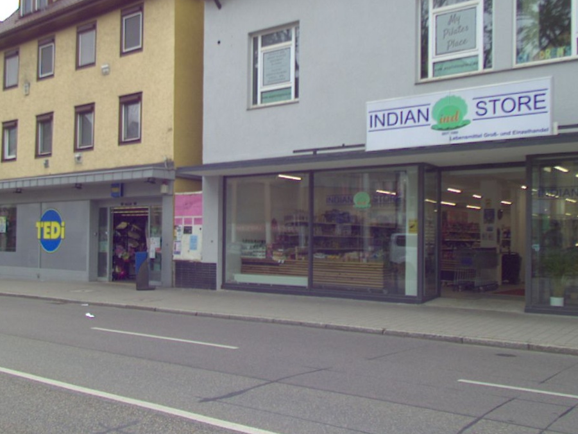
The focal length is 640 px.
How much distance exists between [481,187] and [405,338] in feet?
41.0

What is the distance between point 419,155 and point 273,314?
4278 mm

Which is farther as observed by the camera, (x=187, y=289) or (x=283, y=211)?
(x=283, y=211)

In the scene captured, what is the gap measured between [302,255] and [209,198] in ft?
9.57

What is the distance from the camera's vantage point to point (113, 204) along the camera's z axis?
1987 centimetres

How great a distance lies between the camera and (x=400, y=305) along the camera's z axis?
14135mm

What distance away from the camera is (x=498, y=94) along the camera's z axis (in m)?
12.3

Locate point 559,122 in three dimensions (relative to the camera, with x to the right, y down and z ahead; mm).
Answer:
(4606, -1583, 11819)

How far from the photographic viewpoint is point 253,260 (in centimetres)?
1750

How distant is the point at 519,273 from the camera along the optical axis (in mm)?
20809

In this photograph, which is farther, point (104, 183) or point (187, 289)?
point (104, 183)

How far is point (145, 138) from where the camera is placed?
18697 millimetres

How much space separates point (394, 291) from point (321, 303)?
1899 millimetres

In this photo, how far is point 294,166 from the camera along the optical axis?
589 inches

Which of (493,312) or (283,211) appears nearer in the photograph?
(493,312)

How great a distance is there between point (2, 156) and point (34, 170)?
2277mm

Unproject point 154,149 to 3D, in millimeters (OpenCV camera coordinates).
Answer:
(-3963, -1907, 18454)

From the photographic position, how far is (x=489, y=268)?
57.8 ft

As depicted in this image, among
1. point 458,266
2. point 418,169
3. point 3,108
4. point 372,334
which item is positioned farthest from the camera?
point 3,108

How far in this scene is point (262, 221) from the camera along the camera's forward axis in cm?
1865

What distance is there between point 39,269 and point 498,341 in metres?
16.5

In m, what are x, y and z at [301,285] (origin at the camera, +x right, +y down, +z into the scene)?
(0.27, 1.64, 15.96)

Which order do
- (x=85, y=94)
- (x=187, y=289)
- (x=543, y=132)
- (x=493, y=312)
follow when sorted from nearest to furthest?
1. (x=543, y=132)
2. (x=493, y=312)
3. (x=187, y=289)
4. (x=85, y=94)
